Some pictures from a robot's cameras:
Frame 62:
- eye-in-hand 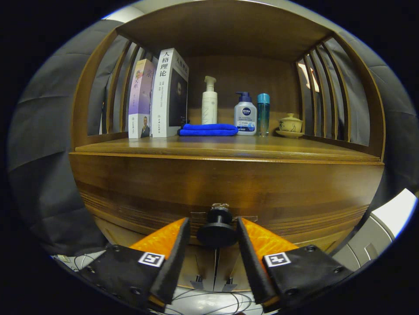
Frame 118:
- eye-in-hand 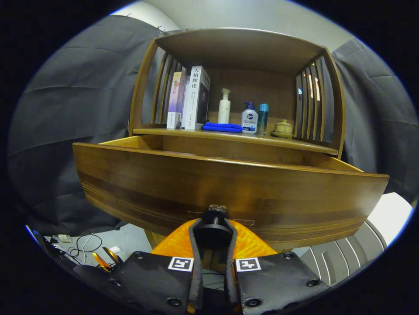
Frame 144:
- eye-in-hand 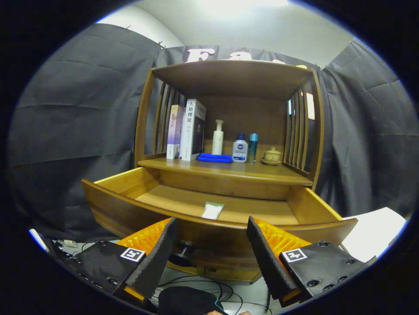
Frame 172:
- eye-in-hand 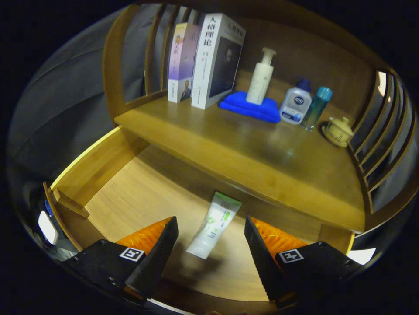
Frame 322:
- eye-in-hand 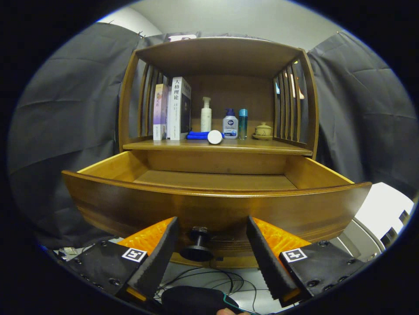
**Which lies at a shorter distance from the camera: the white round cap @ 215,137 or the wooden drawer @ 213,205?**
The wooden drawer.

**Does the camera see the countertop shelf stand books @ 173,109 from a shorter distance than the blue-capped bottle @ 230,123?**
Yes.

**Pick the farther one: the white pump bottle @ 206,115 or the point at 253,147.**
The white pump bottle @ 206,115.

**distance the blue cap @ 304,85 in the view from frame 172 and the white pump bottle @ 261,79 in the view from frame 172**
10.0 cm.

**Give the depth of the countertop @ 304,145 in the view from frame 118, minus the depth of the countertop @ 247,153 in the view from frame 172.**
6.3 cm.

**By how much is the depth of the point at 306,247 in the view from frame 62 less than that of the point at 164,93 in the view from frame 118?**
39.9 cm.

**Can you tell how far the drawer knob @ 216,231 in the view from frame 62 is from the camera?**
11.6 cm.

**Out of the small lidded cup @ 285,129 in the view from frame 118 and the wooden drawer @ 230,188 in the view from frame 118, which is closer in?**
The wooden drawer.

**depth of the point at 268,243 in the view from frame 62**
8.3 cm.

